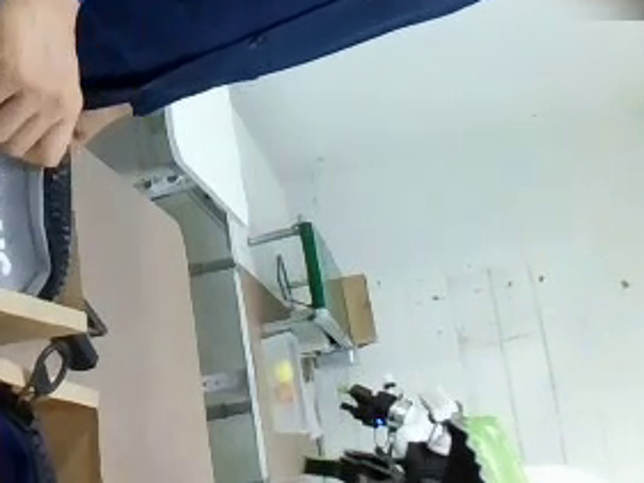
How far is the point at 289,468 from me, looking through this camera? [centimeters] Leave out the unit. 244.9
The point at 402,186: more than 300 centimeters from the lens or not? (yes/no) yes
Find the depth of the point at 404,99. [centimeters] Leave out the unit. 374.9
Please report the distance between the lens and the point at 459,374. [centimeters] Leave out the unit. 368.6
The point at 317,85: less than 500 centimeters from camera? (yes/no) yes
